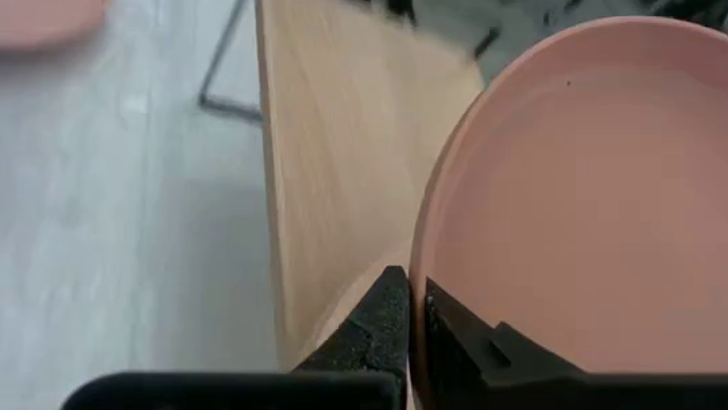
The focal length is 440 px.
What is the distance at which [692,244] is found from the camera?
15.3 cm

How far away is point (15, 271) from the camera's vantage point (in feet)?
0.829

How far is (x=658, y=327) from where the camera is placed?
147 mm

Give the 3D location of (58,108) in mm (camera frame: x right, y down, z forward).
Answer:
(-217, -69, 307)

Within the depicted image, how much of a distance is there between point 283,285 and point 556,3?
12.663 ft

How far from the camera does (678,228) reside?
153 millimetres

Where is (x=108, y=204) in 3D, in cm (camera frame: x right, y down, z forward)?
(-17.6, 0.0, 29.8)

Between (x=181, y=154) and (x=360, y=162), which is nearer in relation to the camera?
(x=360, y=162)

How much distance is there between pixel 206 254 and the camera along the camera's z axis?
320mm

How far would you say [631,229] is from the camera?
148mm

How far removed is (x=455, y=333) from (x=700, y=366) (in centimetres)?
13.0

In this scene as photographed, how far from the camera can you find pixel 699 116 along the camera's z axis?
157 mm

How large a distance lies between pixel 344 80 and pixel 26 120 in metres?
0.220

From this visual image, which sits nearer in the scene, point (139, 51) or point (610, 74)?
point (610, 74)

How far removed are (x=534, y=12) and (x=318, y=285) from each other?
3.677 meters

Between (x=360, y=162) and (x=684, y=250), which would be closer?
(x=684, y=250)

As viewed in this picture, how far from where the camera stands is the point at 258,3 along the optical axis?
0.261m
